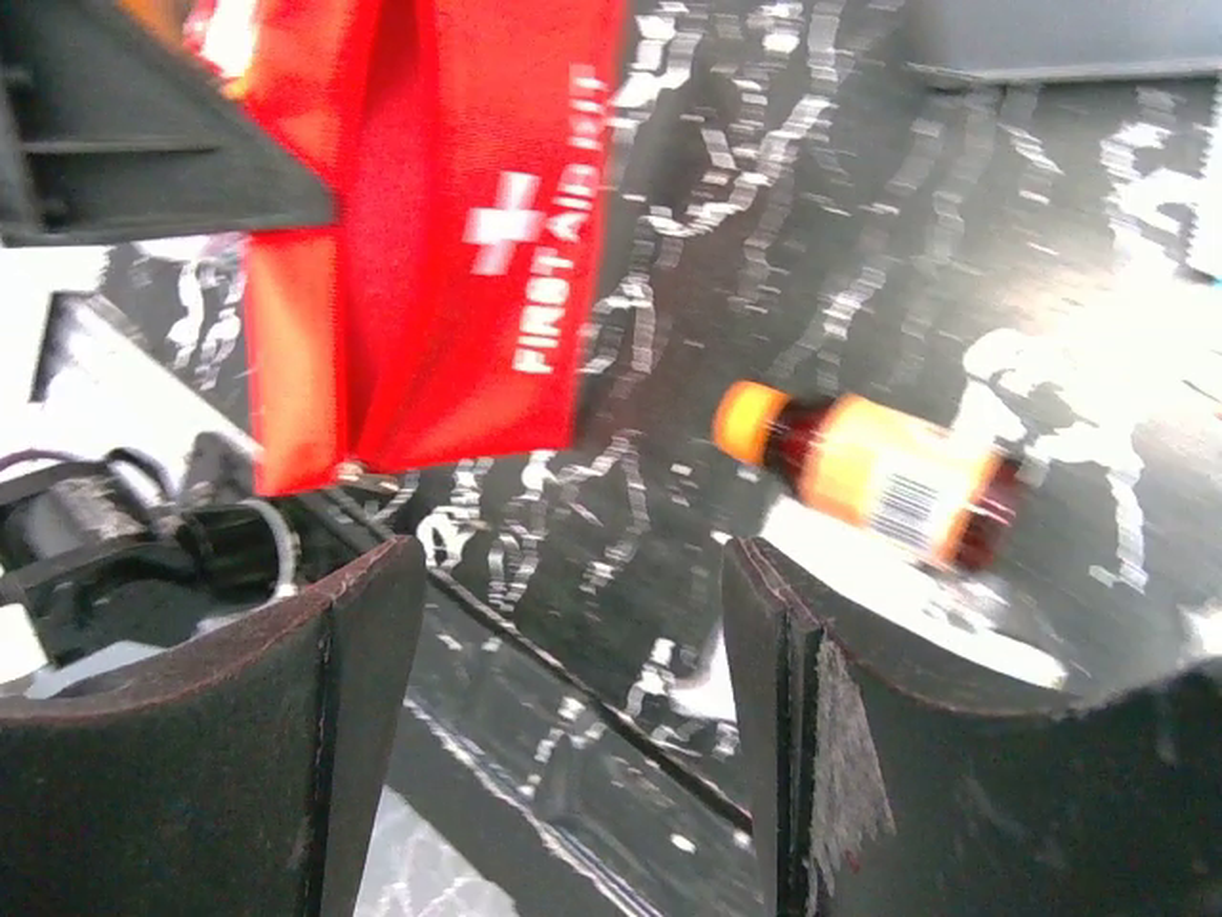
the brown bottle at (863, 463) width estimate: 3.9 centimetres
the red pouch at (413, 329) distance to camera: 24.5 centimetres
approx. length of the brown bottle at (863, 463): 10.2 centimetres
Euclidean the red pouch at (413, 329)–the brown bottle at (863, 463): 15.2 centimetres
